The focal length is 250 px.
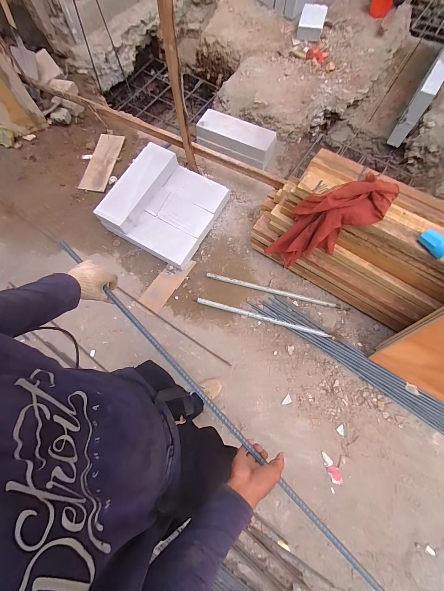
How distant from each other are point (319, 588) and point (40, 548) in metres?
1.546

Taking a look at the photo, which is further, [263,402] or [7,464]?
[263,402]

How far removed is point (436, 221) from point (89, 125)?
8.779 ft

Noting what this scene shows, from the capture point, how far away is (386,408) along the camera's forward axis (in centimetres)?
131.3

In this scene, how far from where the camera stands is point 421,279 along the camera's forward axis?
1084 millimetres

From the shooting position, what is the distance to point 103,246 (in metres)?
1.710

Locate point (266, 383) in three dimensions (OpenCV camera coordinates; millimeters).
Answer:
(242, 478, 1344)

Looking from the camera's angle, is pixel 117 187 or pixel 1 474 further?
pixel 117 187

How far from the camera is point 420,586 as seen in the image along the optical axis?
1086 millimetres

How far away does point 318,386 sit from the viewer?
4.443 ft

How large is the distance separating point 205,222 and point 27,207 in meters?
1.483

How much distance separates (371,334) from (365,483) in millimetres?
748

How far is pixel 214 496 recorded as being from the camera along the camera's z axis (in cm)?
41.9

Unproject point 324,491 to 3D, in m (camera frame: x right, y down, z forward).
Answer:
(0.480, 0.919, 1.161)

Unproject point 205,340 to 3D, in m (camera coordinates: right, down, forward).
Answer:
(-0.097, 0.261, 1.440)

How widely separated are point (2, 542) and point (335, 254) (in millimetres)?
1345

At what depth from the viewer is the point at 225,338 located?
1.447 meters

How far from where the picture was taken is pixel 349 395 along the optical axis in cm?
133.1

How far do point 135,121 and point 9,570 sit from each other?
2316 mm

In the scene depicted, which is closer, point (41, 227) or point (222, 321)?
point (222, 321)

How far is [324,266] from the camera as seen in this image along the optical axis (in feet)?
4.308

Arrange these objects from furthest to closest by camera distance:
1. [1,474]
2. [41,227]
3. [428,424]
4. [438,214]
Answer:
[41,227] → [428,424] → [438,214] → [1,474]

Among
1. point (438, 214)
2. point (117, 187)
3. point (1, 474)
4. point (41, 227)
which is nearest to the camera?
point (1, 474)
